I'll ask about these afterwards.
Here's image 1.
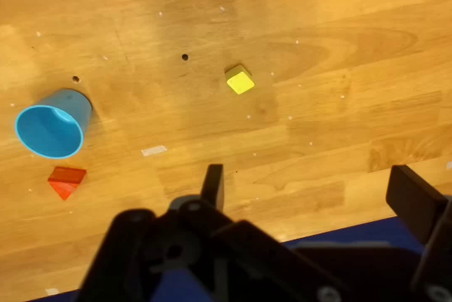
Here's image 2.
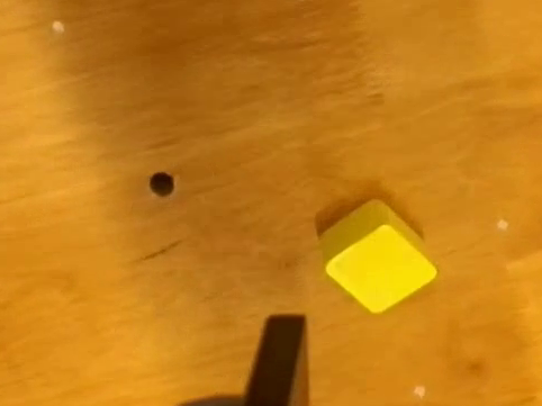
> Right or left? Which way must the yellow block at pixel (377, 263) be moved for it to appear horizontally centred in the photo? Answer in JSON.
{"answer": "left"}
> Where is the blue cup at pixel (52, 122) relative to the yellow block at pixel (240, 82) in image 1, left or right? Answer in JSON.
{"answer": "left"}
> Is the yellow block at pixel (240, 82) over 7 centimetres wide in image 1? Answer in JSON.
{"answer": false}
